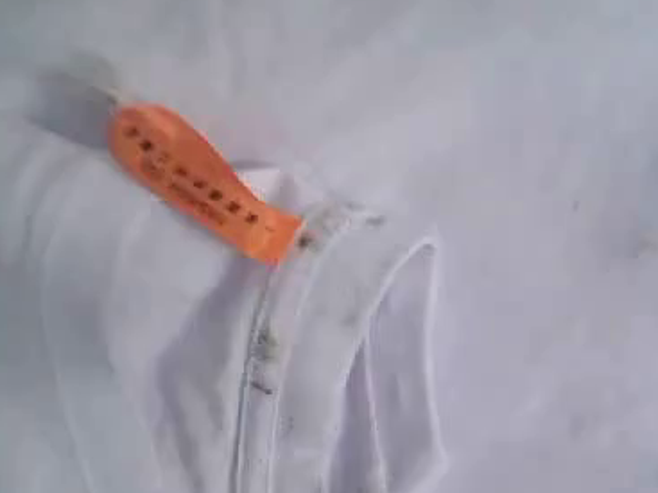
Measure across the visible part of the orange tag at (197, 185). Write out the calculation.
Actual size ≈ 1.8 cm
Edge pixels: (179, 209), (222, 156)
Size in pixels = √((222 − 179)² + (209 − 156)²) = 68 px
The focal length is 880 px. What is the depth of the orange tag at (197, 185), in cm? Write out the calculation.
Distance = focal length × actual size / size in pixels = 880 × 1.8 / 68 = 23.3 cm
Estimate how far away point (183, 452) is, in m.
0.24
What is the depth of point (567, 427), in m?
0.22
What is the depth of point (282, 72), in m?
0.24
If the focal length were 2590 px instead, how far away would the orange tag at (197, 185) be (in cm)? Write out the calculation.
Distance = focal length × actual size / size in pixels = 2590 × 1.8 / 68 = 68.6 cm
